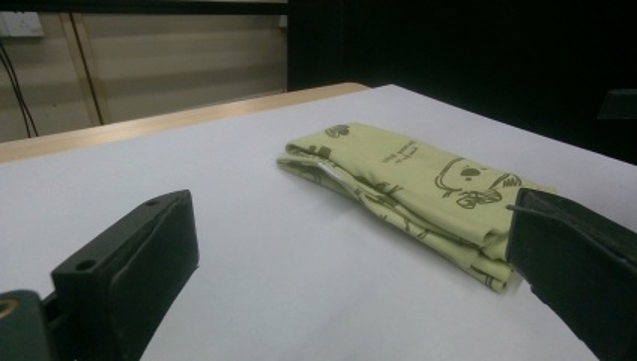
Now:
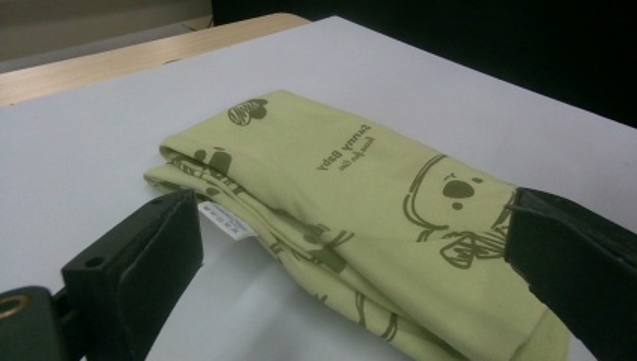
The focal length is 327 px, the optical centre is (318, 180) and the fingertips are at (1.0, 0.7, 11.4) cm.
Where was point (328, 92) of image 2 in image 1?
[387, 129]
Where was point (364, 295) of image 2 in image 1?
[409, 219]
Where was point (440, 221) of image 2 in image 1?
[457, 187]
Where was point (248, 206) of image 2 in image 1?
[341, 173]
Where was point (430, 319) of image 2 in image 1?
[448, 224]
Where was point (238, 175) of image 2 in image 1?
[335, 158]
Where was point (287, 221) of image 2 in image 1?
[363, 183]
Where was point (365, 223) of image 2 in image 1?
[411, 186]
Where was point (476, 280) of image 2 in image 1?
[477, 213]
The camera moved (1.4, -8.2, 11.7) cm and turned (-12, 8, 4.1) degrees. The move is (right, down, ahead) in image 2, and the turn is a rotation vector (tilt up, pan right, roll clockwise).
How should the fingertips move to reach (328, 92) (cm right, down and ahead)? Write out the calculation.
Match in image 1: (387, 129)
Lens distortion: small
Without the rotation = (387, 129) rotated by (12, -8, -4.1) degrees = (336, 54)
Disparity in y = 54 - 92 = -38 px
Pixels from centre = 54 - 180 = -126 px
Depth = (focal length * move down - pixels from centre * move ahead) / disparity = (327 * (-8.2) - (-126) * 11.7) / (-38) = (-2681.4 - (-1474.2)) / (-38) = -1207.2 / (-38) = 31.8 cm
Right of the camera = (x - centre x) * depth / focal length = (328 - 318) * 31.8 / 327 = 1.0 cm
Down from the camera = (y - centre y) * depth / focal length = (92 - 180) * 31.8 / 327 = -8.6 cm
Offset = (right, down, depth) - fingertips = (1.0, -8.6, 31.8) - (1.0, 0.7, 11.4) = (0.0, -9.3, 20.4) cm
If I closed now, would that point be between the fingertips? no
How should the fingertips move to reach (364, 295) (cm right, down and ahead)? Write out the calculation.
Match in image 1: (409, 219)
Lens distortion: small
Without the rotation = (409, 219) rotated by (12, -8, -4.1) degrees = (361, 145)
Disparity in y = 145 - 295 = -150 px
Pixels from centre = 145 - 180 = -35 px
Depth = (focal length * move down - pixels from centre * move ahead) / disparity = (327 * (-8.2) - (-35) * 11.7) / (-150) = (-2681.4 - (-409.5)) / (-150) = -2271.9 / (-150) = 15.1 cm
Right of the camera = (x - centre x) * depth / focal length = (364 - 318) * 15.1 / 327 = 2.1 cm
Down from the camera = (y - centre y) * depth / focal length = (295 - 180) * 15.1 / 327 = 5.3 cm
Offset = (right, down, depth) - fingertips = (2.1, 5.3, 15.1) - (1.0, 0.7, 11.4) = (1.1, 4.6, 3.7) cm
If I closed now, would that point be between the fingertips? no
